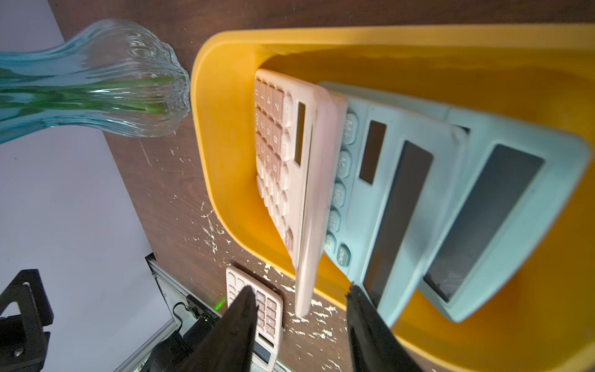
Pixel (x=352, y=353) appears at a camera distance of 8.6 centimetres.
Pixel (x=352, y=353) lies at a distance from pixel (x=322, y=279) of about 8.0 centimetres.
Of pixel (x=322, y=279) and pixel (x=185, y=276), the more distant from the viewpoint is pixel (x=185, y=276).
